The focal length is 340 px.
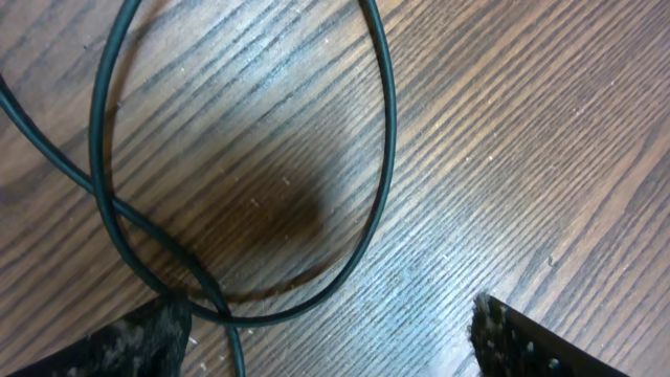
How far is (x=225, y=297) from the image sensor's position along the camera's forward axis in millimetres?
118

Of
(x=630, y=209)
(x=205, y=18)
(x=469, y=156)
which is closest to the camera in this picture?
(x=205, y=18)

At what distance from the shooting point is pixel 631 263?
155 mm

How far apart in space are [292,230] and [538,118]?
0.106 metres

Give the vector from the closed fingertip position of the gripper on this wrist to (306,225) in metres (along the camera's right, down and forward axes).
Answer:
(-0.010, -0.021, 0.025)

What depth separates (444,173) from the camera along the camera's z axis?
12.9 cm

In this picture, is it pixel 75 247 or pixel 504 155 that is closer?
pixel 75 247

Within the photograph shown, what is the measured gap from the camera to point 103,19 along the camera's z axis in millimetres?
99

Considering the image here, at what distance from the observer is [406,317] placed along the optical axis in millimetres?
135

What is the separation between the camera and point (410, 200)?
0.418 feet

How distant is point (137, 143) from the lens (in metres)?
0.106

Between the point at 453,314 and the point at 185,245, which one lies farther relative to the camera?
the point at 453,314

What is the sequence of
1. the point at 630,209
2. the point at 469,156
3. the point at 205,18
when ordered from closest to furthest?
the point at 205,18, the point at 469,156, the point at 630,209

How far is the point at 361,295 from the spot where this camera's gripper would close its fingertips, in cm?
3.6

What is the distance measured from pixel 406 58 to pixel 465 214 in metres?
0.063

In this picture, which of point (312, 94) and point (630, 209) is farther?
point (630, 209)

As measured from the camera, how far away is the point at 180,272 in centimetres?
11.4

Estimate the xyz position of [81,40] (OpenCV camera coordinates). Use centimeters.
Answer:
(-7.5, -4.4, 9.8)

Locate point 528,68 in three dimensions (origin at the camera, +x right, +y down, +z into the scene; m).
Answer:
(0.074, -0.046, 0.130)

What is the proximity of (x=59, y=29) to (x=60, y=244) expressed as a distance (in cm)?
6.4

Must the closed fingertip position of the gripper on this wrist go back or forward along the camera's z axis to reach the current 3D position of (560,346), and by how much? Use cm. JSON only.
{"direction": "back", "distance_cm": 3.1}

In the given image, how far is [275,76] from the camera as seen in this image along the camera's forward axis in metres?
0.111

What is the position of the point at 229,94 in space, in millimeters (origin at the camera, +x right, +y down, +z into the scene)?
(-34, -30, 109)

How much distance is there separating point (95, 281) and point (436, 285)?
0.121 meters

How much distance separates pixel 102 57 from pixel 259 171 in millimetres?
56

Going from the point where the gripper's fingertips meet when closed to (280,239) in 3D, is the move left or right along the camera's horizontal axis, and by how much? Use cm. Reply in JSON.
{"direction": "left", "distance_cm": 1.9}
